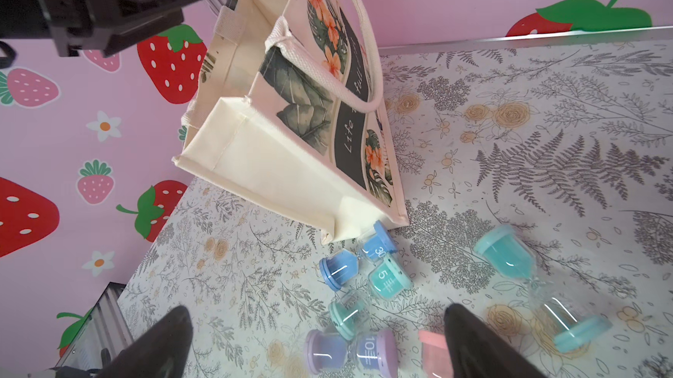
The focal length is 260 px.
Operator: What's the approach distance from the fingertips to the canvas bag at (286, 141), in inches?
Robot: 5.3 in
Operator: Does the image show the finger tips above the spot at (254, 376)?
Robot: yes
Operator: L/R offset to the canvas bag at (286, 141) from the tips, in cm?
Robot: 2.6 cm to the left
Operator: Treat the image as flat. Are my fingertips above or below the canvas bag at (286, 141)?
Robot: below
